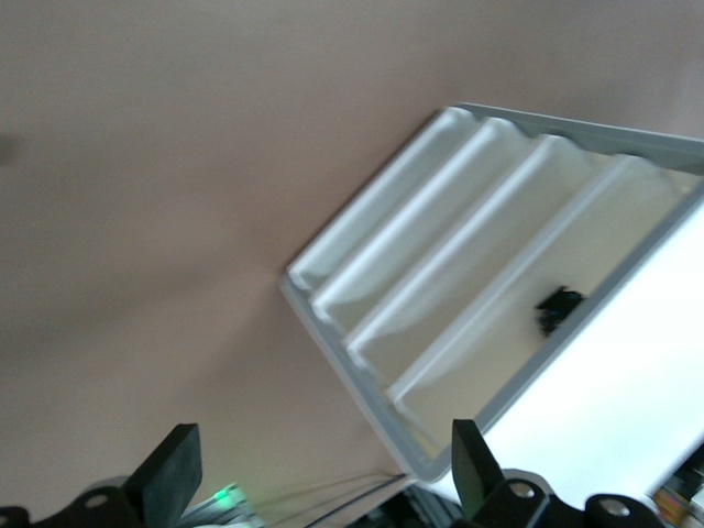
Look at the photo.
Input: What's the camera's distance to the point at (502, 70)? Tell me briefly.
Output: Depth: 483 millimeters.
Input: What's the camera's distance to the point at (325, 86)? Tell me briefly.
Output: Depth: 400 millimeters.
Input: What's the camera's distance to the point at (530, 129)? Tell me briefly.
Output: Depth: 383 millimeters.
